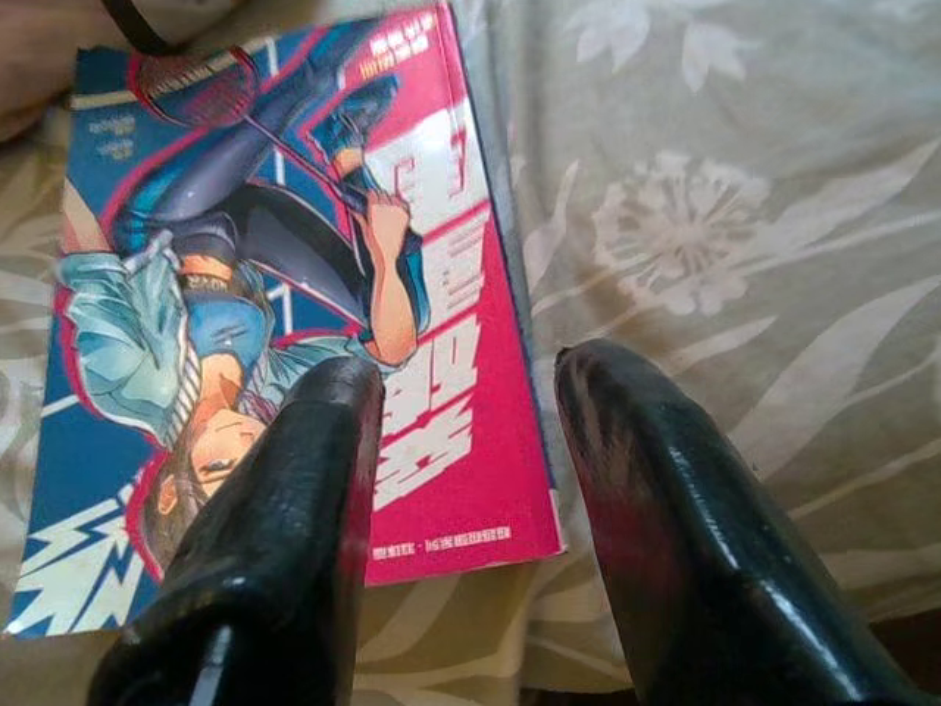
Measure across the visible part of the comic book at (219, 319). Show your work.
True span ≈ 14.8 cm
Edge pixels: (51, 346), (506, 275)
Apparent span = sqrt((506 - 51)^2 + (346 - 275)^2) = 461 px
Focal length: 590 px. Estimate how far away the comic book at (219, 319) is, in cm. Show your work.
Depth = focal length * true span / apparent span = 590 * 14.8 / 461 = 18.9 cm
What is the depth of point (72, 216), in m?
0.210
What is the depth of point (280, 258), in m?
0.201
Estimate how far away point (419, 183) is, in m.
0.205
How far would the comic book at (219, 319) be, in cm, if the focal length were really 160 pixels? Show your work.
Depth = focal length * true span / apparent span = 160 * 14.8 / 461 = 5.1 cm
